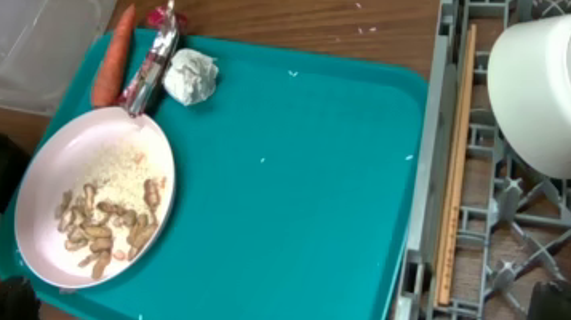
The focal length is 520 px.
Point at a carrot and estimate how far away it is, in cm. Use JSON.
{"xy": [106, 88], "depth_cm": 56.7}
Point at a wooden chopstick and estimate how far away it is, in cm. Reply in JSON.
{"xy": [461, 120], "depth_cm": 43.5}
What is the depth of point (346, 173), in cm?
46.7
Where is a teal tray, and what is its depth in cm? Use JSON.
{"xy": [255, 295], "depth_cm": 44.6}
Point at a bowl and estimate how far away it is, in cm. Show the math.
Position in the image: (103, 132)
Edges: (66, 287), (124, 110)
Apparent size = sqrt((124 - 66)**2 + (287 - 110)**2) = 186 px
Real size ~ 18.3 cm
Distance = focal length * real size / apparent size = 520 * 18.3 / 186 = 51.2 cm
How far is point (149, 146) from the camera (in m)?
0.535
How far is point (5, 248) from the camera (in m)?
0.536
